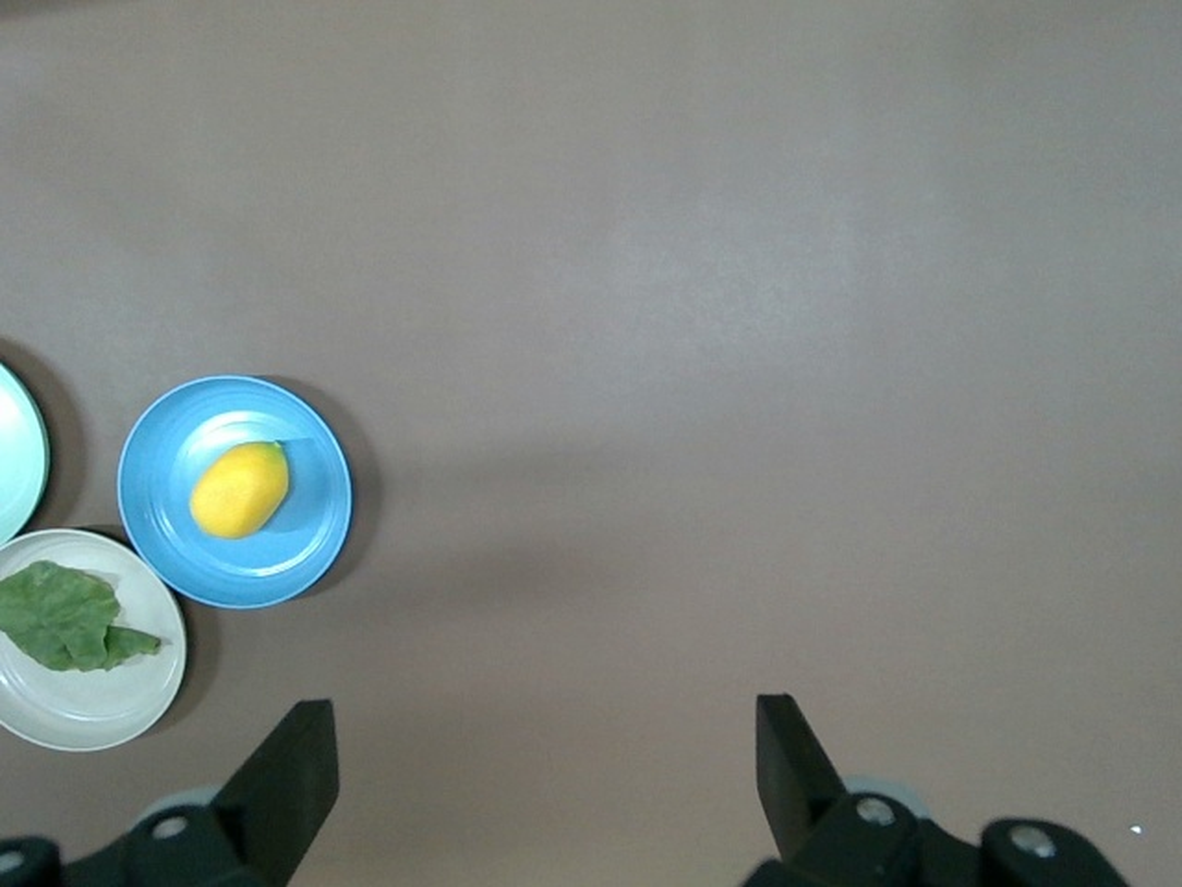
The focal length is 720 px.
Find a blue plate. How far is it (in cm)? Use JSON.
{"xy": [170, 540], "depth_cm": 59.7}
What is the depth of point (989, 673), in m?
0.60
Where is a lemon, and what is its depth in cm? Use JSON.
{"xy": [241, 490], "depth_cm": 54.2}
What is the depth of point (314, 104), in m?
0.58
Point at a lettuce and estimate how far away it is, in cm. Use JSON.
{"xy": [72, 621], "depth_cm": 59.5}
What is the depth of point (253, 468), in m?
0.55
